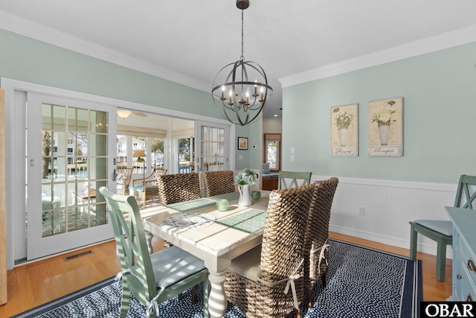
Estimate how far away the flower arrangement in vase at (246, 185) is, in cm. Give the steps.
Opposite edges: (249, 169), (240, 206)
Actual span ~ 35.6 cm
Span in the image = sqrt((249 - 240)**2 + (206 - 169)**2) = 38 px
Focal length ~ 220 px
Distance from the camera = focal length * actual span / span in the image = 220 * 35.6 / 38 = 206.1 cm
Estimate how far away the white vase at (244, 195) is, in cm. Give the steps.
Opposite edges: (245, 184), (245, 207)
Actual span ~ 21.0 cm
Span in the image = 207 - 184 = 23 px
Distance from the camera = focal length * actual span / span in the image = 220 * 21.0 / 23 = 200.9 cm
